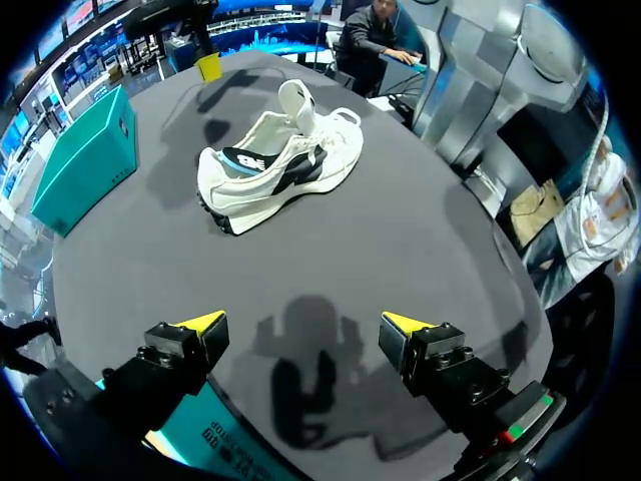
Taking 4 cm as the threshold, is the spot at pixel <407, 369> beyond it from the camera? Yep.
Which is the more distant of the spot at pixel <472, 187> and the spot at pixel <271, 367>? spot at pixel <472, 187>
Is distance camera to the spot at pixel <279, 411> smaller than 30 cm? Yep.
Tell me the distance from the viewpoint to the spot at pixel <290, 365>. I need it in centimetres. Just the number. 22.9
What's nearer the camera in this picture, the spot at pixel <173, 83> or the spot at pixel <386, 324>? spot at pixel <386, 324>
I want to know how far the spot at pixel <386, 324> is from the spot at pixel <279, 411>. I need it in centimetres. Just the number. 21.8
